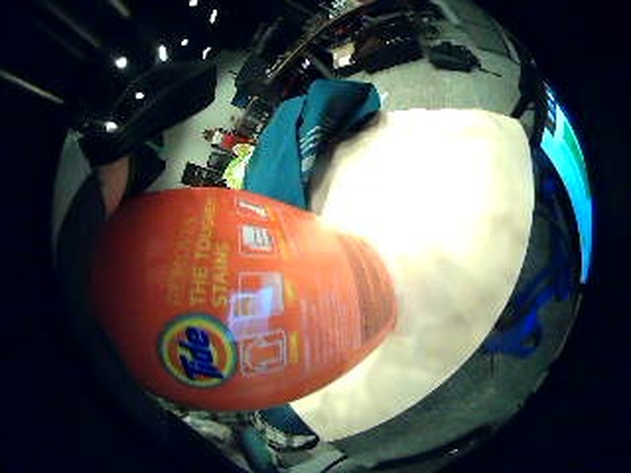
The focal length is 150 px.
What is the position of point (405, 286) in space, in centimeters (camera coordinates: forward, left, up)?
(8.8, -5.7, -4.0)

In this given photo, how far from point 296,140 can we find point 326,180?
68 mm

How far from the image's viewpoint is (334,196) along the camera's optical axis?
15.4 cm

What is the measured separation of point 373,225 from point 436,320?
82 mm

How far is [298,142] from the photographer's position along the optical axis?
0.561 feet

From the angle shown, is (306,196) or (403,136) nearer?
(403,136)

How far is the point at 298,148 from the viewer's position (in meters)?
0.17

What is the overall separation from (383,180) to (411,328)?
0.11m

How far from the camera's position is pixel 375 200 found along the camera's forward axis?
0.384 feet

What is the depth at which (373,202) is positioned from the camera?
0.12 metres

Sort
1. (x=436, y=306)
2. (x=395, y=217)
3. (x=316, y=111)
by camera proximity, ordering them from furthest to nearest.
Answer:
(x=316, y=111) > (x=395, y=217) > (x=436, y=306)

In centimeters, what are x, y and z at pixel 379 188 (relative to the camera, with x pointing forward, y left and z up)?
(11.6, -4.9, 3.3)

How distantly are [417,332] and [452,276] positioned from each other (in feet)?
0.14

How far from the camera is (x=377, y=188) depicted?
117 millimetres

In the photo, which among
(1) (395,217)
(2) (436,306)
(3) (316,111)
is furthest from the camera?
(3) (316,111)

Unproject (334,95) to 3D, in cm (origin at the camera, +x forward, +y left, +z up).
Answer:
(13.5, -1.6, 15.4)

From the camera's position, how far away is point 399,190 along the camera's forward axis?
102 mm

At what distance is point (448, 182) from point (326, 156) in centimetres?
14.1

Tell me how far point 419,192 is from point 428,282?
0.06m

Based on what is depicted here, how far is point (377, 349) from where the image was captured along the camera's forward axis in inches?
3.56

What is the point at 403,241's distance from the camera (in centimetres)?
9.5

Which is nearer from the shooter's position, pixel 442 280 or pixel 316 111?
pixel 442 280

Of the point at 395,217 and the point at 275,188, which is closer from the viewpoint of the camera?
the point at 395,217
